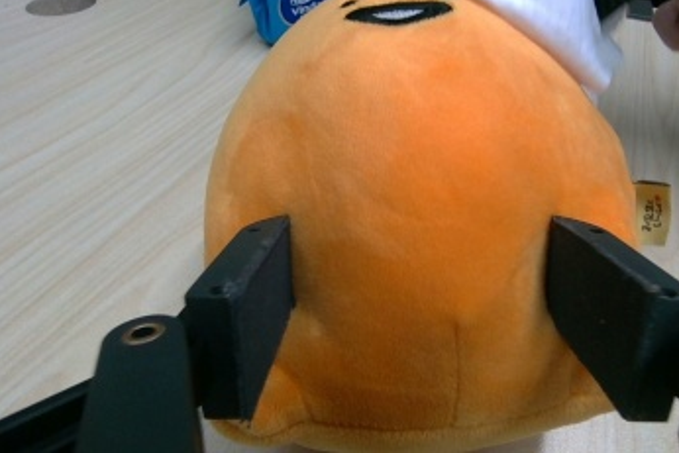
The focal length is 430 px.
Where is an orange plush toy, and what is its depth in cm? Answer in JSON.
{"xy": [417, 134], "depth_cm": 8.5}
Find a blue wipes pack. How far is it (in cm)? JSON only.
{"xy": [283, 4], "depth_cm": 27.6}
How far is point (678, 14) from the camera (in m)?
0.198
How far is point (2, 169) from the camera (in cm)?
20.7
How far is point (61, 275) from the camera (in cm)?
16.7
